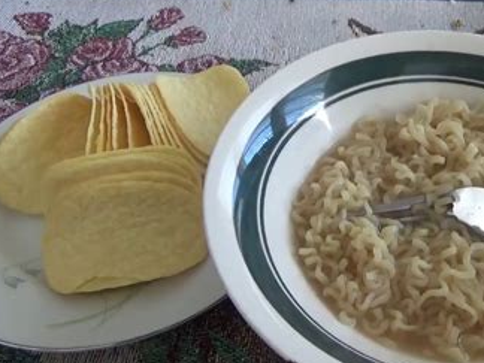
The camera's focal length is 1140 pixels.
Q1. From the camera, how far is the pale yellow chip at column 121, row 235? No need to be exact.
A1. About 45 cm

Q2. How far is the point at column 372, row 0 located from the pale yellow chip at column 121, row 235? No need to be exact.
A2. About 21 cm

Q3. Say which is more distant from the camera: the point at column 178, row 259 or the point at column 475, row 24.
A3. The point at column 475, row 24

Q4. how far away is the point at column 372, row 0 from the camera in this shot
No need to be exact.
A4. About 59 cm

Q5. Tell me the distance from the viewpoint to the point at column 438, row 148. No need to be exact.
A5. About 45 cm

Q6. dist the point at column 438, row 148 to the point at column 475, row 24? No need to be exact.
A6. About 15 cm

